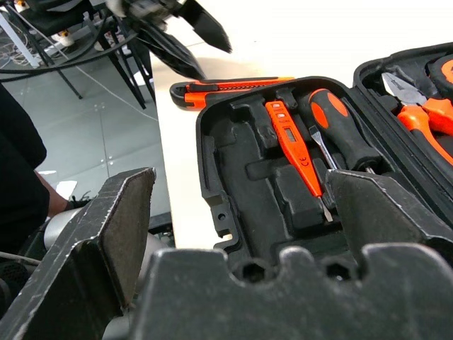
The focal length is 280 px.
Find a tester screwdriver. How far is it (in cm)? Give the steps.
Position in the image: (334, 120)
Opposite edges: (331, 141), (355, 124)
Apparent span = √((355 - 331)² + (141 - 124)²) = 29 px
True span ≈ 2.2 cm
Depth = focal length × true span / apparent span = 280 × 2.2 / 29 = 21.2 cm
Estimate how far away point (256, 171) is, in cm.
23.4
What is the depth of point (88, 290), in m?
0.060
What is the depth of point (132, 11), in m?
0.277
